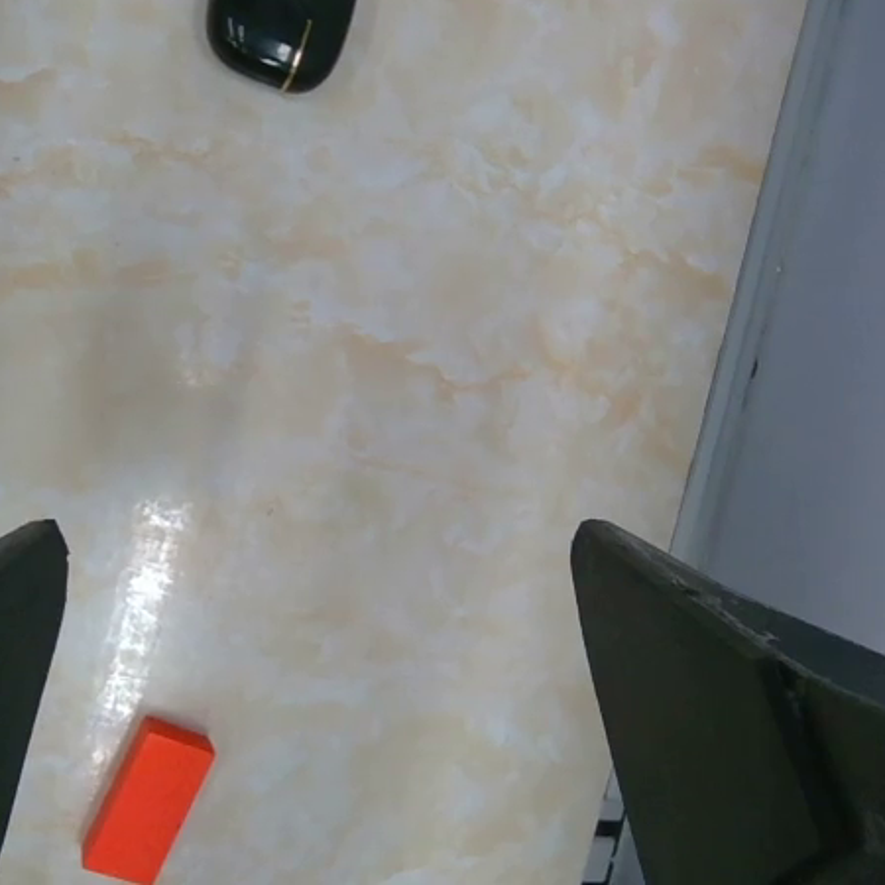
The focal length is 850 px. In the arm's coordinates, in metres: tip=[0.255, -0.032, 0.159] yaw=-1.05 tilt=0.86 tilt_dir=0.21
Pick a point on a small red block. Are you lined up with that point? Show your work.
Small red block: at (148, 826)
Spot straight below the gripper: (175, 452)
Error right in the image ≈ -0.010 m
Error up in the image ≈ -0.124 m
Image right, in the arm's axes = (cos(yaw), sin(yaw)) = (cos(-1.05), sin(-1.05)) = (0.498, -0.867)
Image up, in the arm's axes = (-sin(yaw), cos(yaw)) = (0.867, 0.498)
Move = error right × image right + error up × image up = -0.010 × (0.498, -0.867) + (-0.124) × (0.867, 0.498) = (-0.112, -0.053) m
Goal = tip + move = (0.255, -0.032) + (-0.112, -0.053) = (0.143, -0.085) m
Length of the move = √((-0.112)² + (-0.053)²) = 0.124 m
Lined up (within 0.02 m)? 0.124 ≥ 0.02, so no
